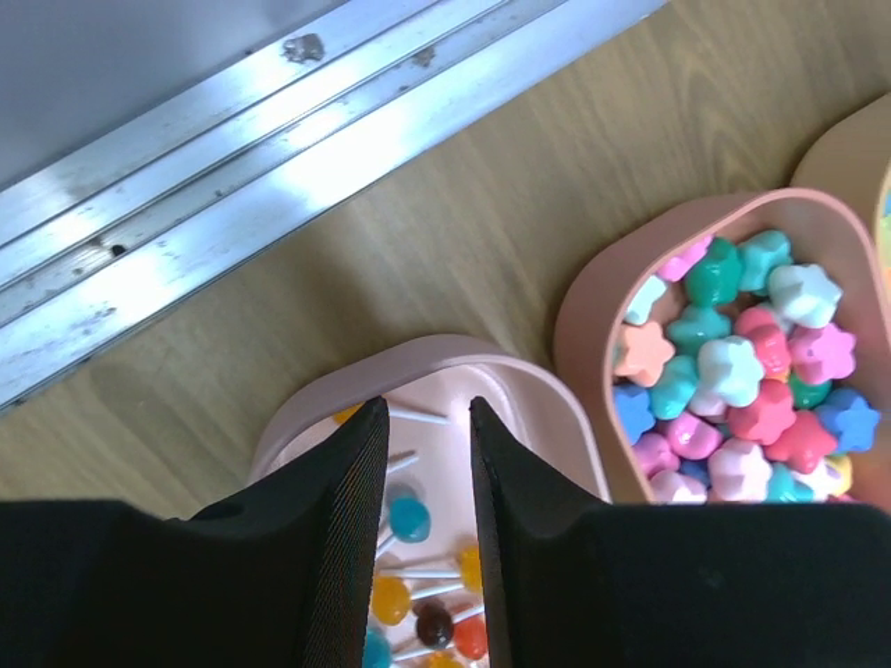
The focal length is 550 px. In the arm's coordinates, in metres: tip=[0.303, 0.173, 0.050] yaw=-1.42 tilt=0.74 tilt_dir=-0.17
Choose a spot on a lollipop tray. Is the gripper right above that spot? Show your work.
Lollipop tray: at (536, 397)
Going straight down, the gripper lands at: (400, 378)
Error right in the image ≈ 0.041 m
Error up in the image ≈ -0.005 m
Image right, in the arm's axes = (cos(yaw), sin(yaw)) = (cos(-1.42), sin(-1.42)) = (0.150, -0.989)
Image up, in the arm's axes = (-sin(yaw), cos(yaw)) = (0.989, 0.150)
Move = error right * image right + error up * image up = 0.041 * (0.150, -0.989) + (-0.005) * (0.989, 0.150) = (0.001, -0.041) m
Goal = tip + move = (0.303, 0.173) + (0.001, -0.041) = (0.304, 0.132) m
Length of the move = sqrt(0.001^2 + (-0.041)^2) = 0.041 m
Lined up (within 0.02 m)? 0.041 >= 0.02, so no
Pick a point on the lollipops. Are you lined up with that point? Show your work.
Lollipops: at (407, 519)
Going straight down, the gripper lands at: (400, 378)
Error right in the image ≈ -0.001 m
Error up in the image ≈ -0.046 m
Image right, in the arm's axes = (cos(yaw), sin(yaw)) = (cos(-1.42), sin(-1.42)) = (0.150, -0.989)
Image up, in the arm's axes = (-sin(yaw), cos(yaw)) = (0.989, 0.150)
Move = error right * image right + error up * image up = -0.001 * (0.150, -0.989) + (-0.046) * (0.989, 0.150) = (-0.046, -0.006) m
Goal = tip + move = (0.303, 0.173) + (-0.046, -0.006) = (0.257, 0.167) m
Length of the move = sqrt((-0.046)^2 + (-0.006)^2) = 0.046 m
Lined up (within 0.02 m)? 0.046 >= 0.02, so no
